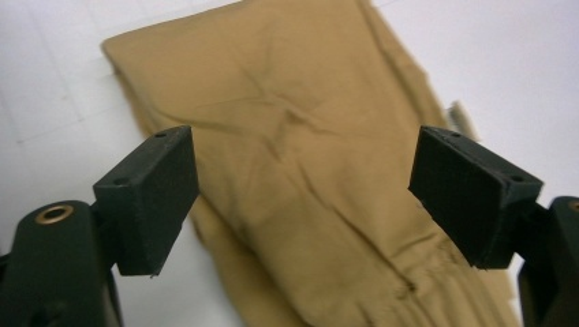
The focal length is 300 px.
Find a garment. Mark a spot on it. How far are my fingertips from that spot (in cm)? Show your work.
Where the fingertips would meet: pixel (303, 150), depth ≈ 10.8 cm
Garment: pixel (301, 136), depth ≈ 15.5 cm
Ahead = object depth - fingertip depth = 15.5 - 10.8 = 4.7 cm
Right of the fingertips ≈ 0.1 cm
Down from the fingertips ≈ -0.9 cm
Straight-line distance = sqrt(ahead^2 + right^2 + down^2) = sqrt(4.7^2 + 0.1^2 + (-0.9)^2) = 4.8 cm
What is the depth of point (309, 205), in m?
0.137
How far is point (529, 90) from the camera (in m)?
0.229
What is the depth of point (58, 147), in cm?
15.4
